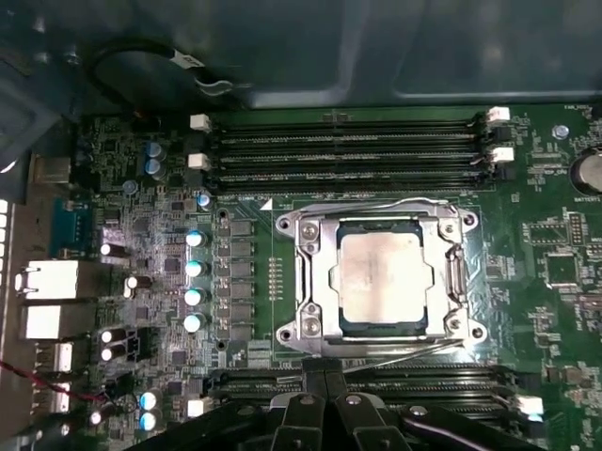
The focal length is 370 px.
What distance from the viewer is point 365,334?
18.2 centimetres

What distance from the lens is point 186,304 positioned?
7.36 inches

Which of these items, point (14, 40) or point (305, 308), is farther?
point (305, 308)

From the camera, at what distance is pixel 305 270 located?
18.4 centimetres

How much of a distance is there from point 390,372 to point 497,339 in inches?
2.17

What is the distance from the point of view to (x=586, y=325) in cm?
18.2

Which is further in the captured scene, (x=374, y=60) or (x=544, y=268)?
(x=544, y=268)

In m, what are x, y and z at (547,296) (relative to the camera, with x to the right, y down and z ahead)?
(0.124, 0.033, 0.184)

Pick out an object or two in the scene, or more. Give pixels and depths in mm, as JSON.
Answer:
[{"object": "cpu", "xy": [386, 278], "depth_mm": 179}]

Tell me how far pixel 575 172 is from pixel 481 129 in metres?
0.054

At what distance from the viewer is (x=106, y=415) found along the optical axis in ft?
0.577

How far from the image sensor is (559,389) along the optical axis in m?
0.178

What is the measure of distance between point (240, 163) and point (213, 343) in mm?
92

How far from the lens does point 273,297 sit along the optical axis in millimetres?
187

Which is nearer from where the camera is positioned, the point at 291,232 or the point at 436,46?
the point at 436,46

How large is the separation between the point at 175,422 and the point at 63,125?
6.29 inches

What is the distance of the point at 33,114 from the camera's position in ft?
0.463

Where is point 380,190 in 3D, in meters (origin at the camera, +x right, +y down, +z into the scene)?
(0.042, -0.020, 0.192)
